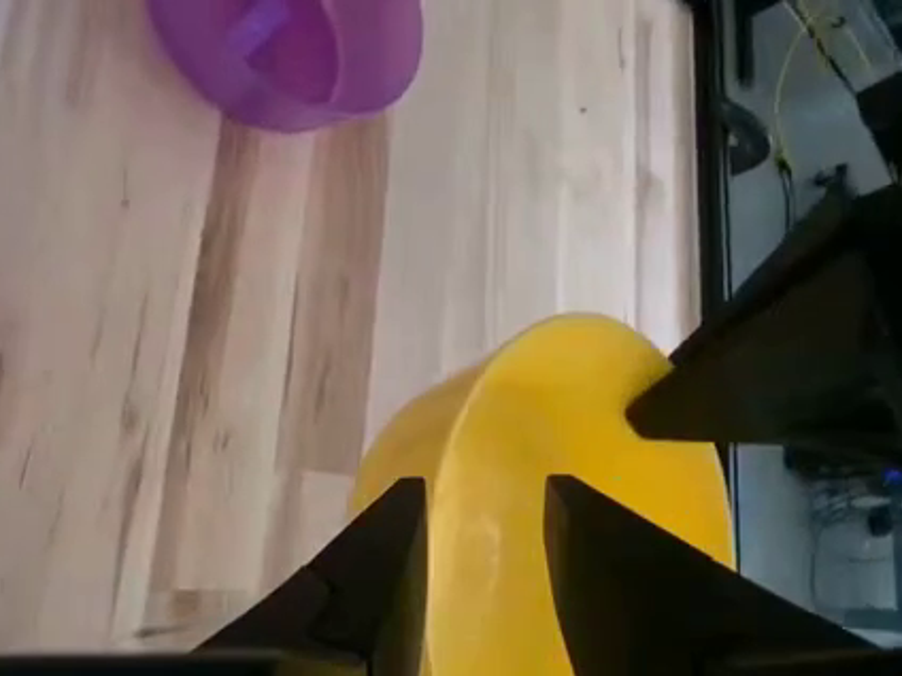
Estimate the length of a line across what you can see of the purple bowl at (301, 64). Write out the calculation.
Actual span ≈ 10.1 cm
Opposite edges: (177, 65), (418, 65)
Span in the image = 418 − 177 = 241 px
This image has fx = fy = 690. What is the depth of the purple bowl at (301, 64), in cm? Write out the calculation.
Depth = focal length × actual span / span in the image = 690 × 10.1 / 241 = 28.9 cm
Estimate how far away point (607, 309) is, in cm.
46.3
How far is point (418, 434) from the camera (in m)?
0.151
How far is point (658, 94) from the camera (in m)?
0.548
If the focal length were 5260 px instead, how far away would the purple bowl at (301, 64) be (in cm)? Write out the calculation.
Depth = focal length × actual span / span in the image = 5260 × 10.1 / 241 = 220.4 cm
